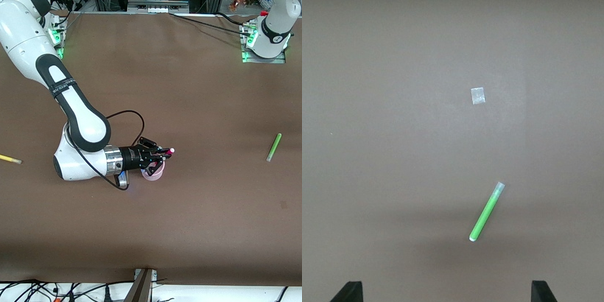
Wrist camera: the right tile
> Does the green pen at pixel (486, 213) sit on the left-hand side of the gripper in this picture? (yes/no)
No.
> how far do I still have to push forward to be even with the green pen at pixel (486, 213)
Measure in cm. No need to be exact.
40
